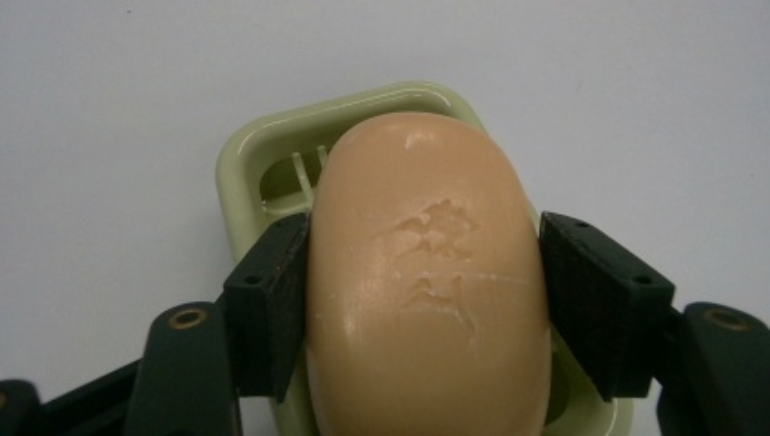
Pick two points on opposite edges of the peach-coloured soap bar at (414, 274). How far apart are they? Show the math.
Actual size ≈ 5.1 cm
Opposite edges: (309, 274), (542, 274)
Size in the image = 542 - 309 = 233 px
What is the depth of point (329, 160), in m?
0.099
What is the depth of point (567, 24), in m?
0.200
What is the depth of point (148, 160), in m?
0.150
